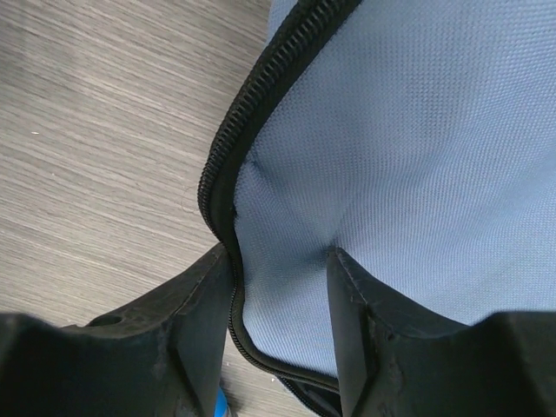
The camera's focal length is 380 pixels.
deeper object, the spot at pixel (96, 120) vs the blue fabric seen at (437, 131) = spot at pixel (96, 120)
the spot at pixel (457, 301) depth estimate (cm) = 17
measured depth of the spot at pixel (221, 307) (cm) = 11
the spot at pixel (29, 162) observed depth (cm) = 19
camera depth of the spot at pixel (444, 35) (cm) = 10
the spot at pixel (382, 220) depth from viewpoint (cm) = 14
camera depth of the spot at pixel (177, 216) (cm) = 20
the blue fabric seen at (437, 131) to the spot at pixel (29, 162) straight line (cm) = 19
